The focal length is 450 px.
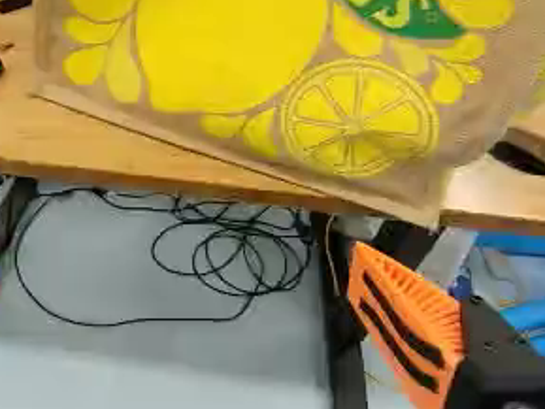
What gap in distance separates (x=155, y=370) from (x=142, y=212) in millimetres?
433

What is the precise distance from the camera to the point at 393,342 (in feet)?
0.54

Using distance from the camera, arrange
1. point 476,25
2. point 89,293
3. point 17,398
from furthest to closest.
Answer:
point 89,293
point 17,398
point 476,25

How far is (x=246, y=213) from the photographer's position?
1.29 metres

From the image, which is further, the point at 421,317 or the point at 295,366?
the point at 295,366

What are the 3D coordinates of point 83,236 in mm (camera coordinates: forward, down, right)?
(1109, 85, -488)

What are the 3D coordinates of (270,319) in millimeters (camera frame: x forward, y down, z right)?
(1081, 257, -15)

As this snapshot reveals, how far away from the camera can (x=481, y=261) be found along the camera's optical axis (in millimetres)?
1287

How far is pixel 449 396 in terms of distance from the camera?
0.447 feet

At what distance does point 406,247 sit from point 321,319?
0.38 metres

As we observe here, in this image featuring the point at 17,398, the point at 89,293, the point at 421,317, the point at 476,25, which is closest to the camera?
the point at 421,317

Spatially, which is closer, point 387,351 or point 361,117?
point 387,351

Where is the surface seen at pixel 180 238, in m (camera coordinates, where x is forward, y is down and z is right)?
(1.178, 0.088, -0.247)

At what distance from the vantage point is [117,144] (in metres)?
0.43

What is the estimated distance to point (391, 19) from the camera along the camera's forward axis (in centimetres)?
36.7

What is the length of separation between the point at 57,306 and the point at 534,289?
1.13 m

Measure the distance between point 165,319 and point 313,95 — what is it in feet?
2.51

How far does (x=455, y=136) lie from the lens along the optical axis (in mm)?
385

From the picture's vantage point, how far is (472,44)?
35.9 centimetres

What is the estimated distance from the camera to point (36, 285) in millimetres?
984

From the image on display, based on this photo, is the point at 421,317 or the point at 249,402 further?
the point at 249,402

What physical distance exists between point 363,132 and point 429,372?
27.4 cm

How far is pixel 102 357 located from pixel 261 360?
0.33 m
